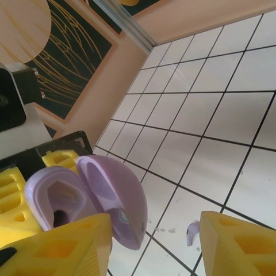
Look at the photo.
The range offset of point (164,163) beyond the tiny lilac stemmed earbud near (192,233) is thirteen centimetres.
Of the lilac egg-shaped plastic charging case near (90,192) and point (211,73), the one sitting further away is point (211,73).
Point (134,147) appears at a camera distance of fifty-seven centimetres.
Of the two, point (84,241) and point (99,45), the one nearest the camera is point (84,241).
The image puts point (134,50) at a depth of eighty-four centimetres.
Point (249,203) appears at a camera distance of twenty-nine centimetres.
A straight line from the lilac egg-shaped plastic charging case near (90,192) to the tiny lilac stemmed earbud near (192,233) would be twenty-eight centimetres long.
